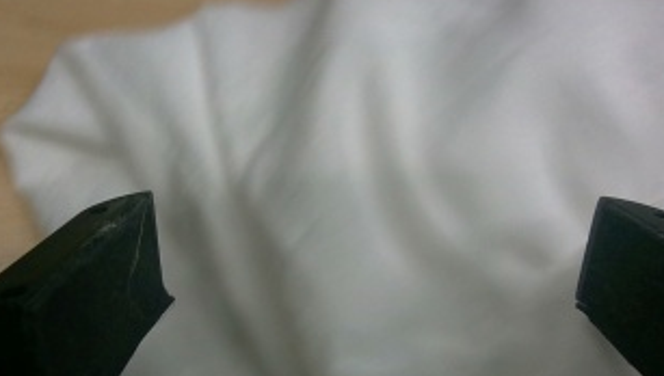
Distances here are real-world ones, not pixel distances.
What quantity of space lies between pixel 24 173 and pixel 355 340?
4.10 inches

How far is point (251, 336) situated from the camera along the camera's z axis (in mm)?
118

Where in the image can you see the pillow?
(388, 223)

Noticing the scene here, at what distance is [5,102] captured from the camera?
14.4 centimetres

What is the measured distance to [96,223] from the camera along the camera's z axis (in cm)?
7.9

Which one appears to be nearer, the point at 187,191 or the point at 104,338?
the point at 104,338

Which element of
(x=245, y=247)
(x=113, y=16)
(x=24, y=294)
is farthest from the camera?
(x=113, y=16)

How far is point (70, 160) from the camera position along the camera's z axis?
0.138 meters

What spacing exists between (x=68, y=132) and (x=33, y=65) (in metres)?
0.034

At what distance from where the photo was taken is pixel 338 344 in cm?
10.0

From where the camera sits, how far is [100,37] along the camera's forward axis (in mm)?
169

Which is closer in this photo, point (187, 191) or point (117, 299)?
point (117, 299)

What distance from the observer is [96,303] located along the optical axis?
73 mm

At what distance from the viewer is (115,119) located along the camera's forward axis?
0.477 feet

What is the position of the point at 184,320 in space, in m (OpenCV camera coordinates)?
(-0.036, 0.032, 0.113)

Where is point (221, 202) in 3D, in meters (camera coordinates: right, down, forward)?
(-0.028, 0.004, 0.118)
